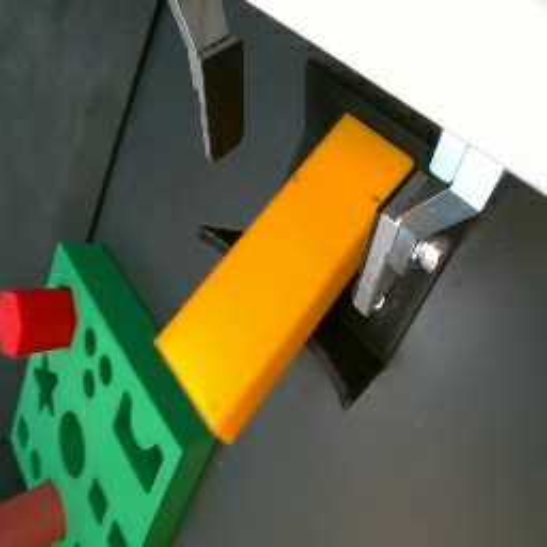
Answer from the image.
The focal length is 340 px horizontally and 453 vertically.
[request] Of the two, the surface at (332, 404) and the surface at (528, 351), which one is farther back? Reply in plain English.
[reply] Out of the surface at (332, 404) and the surface at (528, 351), the one further from the camera is the surface at (332, 404).
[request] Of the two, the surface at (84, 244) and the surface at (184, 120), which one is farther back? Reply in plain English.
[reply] Out of the surface at (84, 244) and the surface at (184, 120), the one further from the camera is the surface at (84, 244).
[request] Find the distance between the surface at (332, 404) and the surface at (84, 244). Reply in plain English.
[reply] The 3D distance between the surface at (332, 404) and the surface at (84, 244) comes to 30.6 centimetres.
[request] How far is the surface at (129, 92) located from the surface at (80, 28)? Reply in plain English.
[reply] distance from the surface at (129, 92) to the surface at (80, 28) is roughly 5.9 centimetres
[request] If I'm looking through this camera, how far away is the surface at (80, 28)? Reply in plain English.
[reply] The surface at (80, 28) sits 32.8 centimetres from the camera.
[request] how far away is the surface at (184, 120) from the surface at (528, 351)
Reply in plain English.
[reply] The straight-line distance between the surface at (528, 351) and the surface at (184, 120) is 30.2 centimetres.
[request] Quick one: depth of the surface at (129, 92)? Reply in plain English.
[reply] The surface at (129, 92) appears at a camera distance of 35.7 centimetres.
